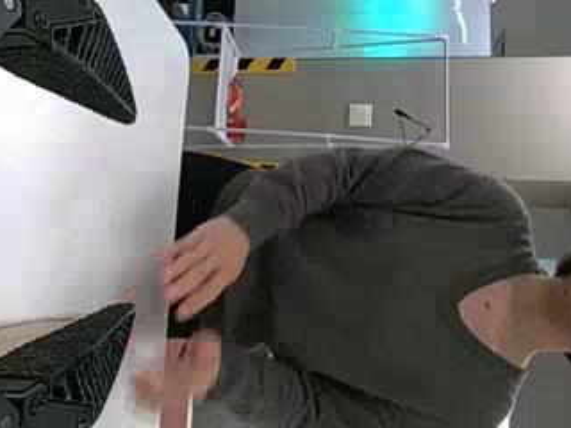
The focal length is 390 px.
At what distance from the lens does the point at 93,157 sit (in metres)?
0.413

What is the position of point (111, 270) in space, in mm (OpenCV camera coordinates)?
(-202, 65, 449)

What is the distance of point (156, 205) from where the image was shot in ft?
1.807

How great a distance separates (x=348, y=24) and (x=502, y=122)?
3.446ft

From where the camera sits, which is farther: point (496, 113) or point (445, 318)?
point (496, 113)

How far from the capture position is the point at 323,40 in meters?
2.162

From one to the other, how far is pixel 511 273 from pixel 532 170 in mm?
1662

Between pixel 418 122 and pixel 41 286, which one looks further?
pixel 418 122

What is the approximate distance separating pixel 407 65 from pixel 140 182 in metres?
2.004

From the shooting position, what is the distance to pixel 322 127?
2.145 metres

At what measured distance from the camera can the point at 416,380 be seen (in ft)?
1.962

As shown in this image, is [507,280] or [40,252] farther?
[507,280]

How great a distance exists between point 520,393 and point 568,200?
194.8cm

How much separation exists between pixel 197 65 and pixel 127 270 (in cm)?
206.1

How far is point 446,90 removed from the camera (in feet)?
6.755

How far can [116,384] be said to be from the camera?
0.466m

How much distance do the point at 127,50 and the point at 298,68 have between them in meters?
1.875

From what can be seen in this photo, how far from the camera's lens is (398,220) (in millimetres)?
645

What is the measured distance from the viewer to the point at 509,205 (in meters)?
0.617

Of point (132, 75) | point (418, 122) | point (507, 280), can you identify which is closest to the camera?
point (132, 75)

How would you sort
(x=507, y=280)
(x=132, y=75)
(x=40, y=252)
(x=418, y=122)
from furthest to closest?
(x=418, y=122) → (x=507, y=280) → (x=132, y=75) → (x=40, y=252)

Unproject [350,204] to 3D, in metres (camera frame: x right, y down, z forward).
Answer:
(0.115, -0.018, 0.687)

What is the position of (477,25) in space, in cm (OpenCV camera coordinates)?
(114.3, -112.3, 227.7)
